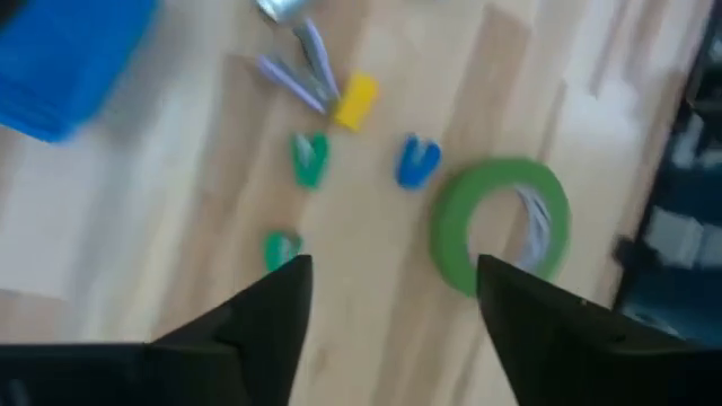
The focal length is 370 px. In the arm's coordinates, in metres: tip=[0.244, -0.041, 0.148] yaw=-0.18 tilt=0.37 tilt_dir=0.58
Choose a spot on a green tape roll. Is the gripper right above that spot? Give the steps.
Green tape roll: at (498, 174)
Where the gripper would land: (316, 212)
Offset right in the image ≈ 0.138 m
Offset up in the image ≈ 0.027 m
Image right, in the arm's axes = (cos(yaw), sin(yaw)) = (cos(-0.18), sin(-0.18)) = (0.984, -0.179)
Image up, in the arm's axes = (-sin(yaw), cos(yaw)) = (0.179, 0.984)
Move = offset right × image right + offset up × image up = 0.138 × (0.984, -0.179) + 0.027 × (0.179, 0.984) = (0.141, 0.002) m
New position = tip + move = (0.244, -0.041) + (0.141, 0.002) = (0.385, -0.039) m
Distance to move = √(0.141² + 0.002²) = 0.141 m
Lined up (within 0.02 m)? 0.141 ≥ 0.02, so no
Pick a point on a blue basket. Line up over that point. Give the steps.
Blue basket: at (69, 38)
Where the gripper would land: (316, 212)
Offset right in the image ≈ -0.145 m
Offset up in the image ≈ 0.109 m
Image right, in the arm's axes = (cos(yaw), sin(yaw)) = (cos(-0.18), sin(-0.18)) = (0.984, -0.179)
Image up, in the arm's axes = (-sin(yaw), cos(yaw)) = (0.179, 0.984)
Move = offset right × image right + offset up × image up = -0.145 × (0.984, -0.179) + 0.109 × (0.179, 0.984) = (-0.123, 0.133) m
New position = tip + move = (0.244, -0.041) + (-0.123, 0.133) = (0.121, 0.092) m
Distance to move = √((-0.123)² + 0.133²) = 0.181 m
Lined up before the move (within 0.02 m)? 0.181 ≥ 0.02, so no
